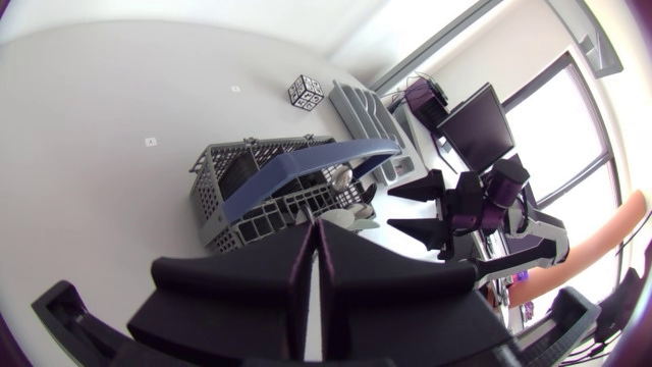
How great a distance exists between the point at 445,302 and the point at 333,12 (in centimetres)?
93.0

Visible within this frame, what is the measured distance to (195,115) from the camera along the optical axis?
1.186 feet

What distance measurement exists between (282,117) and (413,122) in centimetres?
103.5

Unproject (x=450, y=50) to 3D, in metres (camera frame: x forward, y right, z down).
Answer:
(1.605, 1.188, -1.023)

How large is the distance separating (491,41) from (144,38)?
2.529 meters

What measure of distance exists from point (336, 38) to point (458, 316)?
1049mm

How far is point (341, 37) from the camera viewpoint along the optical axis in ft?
2.983

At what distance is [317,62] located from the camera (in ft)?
2.727

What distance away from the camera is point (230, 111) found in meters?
0.423

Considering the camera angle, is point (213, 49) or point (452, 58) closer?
point (213, 49)

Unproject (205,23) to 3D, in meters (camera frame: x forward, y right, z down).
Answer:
(0.515, -0.318, -0.408)

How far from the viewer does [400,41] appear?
3.771ft

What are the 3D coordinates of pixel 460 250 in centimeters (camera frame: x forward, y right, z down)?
(194.1, 149.8, 87.0)

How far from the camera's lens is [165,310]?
32mm

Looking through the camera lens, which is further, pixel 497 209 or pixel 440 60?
pixel 440 60

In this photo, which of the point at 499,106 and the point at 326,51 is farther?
the point at 499,106

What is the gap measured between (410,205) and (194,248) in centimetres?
65.3

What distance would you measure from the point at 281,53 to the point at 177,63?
15.09 inches

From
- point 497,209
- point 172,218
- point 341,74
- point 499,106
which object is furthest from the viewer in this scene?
point 499,106

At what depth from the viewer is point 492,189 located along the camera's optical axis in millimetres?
282

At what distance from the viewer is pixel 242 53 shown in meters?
0.553

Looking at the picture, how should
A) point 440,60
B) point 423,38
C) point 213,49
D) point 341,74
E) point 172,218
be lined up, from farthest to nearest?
point 440,60 → point 423,38 → point 341,74 → point 213,49 → point 172,218

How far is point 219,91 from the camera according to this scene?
0.429 metres
